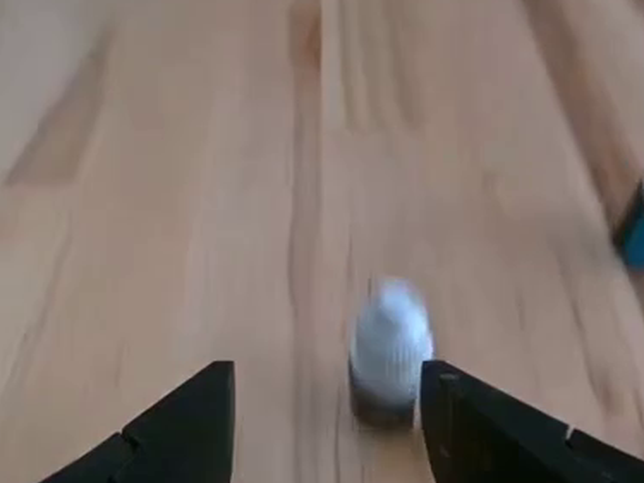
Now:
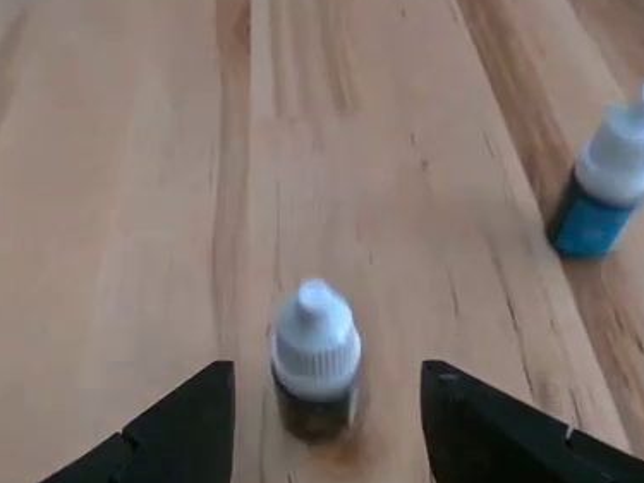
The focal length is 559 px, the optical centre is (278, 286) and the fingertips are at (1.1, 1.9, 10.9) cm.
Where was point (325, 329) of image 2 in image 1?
[399, 329]
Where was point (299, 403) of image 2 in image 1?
[374, 396]
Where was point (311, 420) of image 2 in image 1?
[383, 414]
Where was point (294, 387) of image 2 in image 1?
[371, 381]
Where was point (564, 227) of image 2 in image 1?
[630, 238]
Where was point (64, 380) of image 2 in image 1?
[155, 370]
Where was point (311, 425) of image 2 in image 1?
[383, 419]
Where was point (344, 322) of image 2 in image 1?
[417, 323]
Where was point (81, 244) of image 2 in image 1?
[168, 247]
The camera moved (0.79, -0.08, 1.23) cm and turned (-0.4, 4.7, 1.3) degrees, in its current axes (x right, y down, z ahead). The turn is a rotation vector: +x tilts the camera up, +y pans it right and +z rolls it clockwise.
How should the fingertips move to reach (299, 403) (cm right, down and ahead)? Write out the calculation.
In image 1: (374, 396)
Lens distortion: small
Without the rotation = (374, 396) rotated by (0.4, -4.7, -1.3) degrees = (330, 389)
Disparity in x = 330 - 299 = 31 px
Pixels from centre = 330 - 278 = 52 px
Depth = (focal length × move right - pixels from centre × move ahead) / disparity = (559 × 0.79 - 52 × 1.23) / 31 = (441.61 - 63.96) / 31 = 377.65 / 31 = 12.2 cm
Right of the camera = (x - centre x) × depth / focal length = (299 - 278) × 12.2 / 559 = 0.5 cm
Down from the camera = (y - centre y) × depth / focal length = (403 - 286) × 12.2 / 559 = 2.6 cm
From the fingertips = (right, down, depth) - fingertips = (0.5, 2.6, 12.2) - (1.1, 1.9, 10.9) = (-0.6, 0.7, 1.3) cm
Between the fingers? maybe
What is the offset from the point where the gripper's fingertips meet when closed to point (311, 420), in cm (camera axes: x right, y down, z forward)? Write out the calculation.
In image 1: (383, 414)
Lens distortion: small
Without the rotation = (383, 414) rotated by (0.4, -4.7, -1.3) degrees = (339, 407)
Disparity in x = 339 - 311 = 28 px
Pixels from centre = 339 - 278 = 61 px
Depth = (focal length × move right - pixels from centre × move ahead) / disparity = (559 × 0.79 - 61 × 1.23) / 28 = (441.61 - 75.03) / 28 = 366.58 / 28 = 13.1 cm
Right of the camera = (x - centre x) × depth / focal length = (311 - 278) × 13.1 / 559 = 0.8 cm
Down from the camera = (y - centre y) × depth / focal length = (420 - 286) × 13.1 / 559 = 3.1 cm
From the fingertips = (right, down, depth) - fingertips = (0.8, 3.1, 13.1) - (1.1, 1.9, 10.9) = (-0.3, 1.2, 2.2) cm
Between the fingers? no
